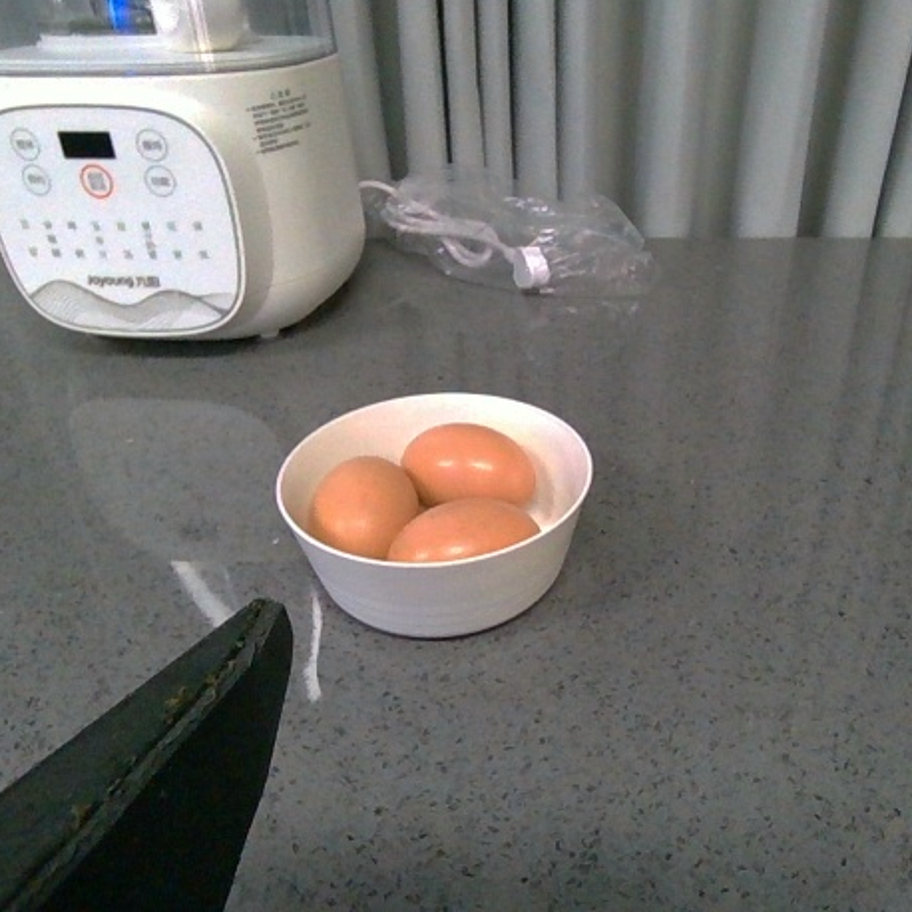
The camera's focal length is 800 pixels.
To carry something from the egg at (476, 524) over to the white blender at (166, 156), which direction in the camera image does the arm travel, left or right?
Answer: Left
To swap the places of the egg at (476, 524) and the white blender at (166, 156), which way in the image must the egg at (476, 524) move, right or left?
Answer: Left
For a time-of-flight sensor at the lens, would the white blender at (166, 156) or the egg at (476, 524) return its echo earlier? Answer the white blender at (166, 156) or the egg at (476, 524).
Answer: The egg
Suppose the white blender at (166, 156) and the egg at (476, 524) traded spots. Would the white blender at (166, 156) then be farther from the camera than the egg at (476, 524)?
Answer: No
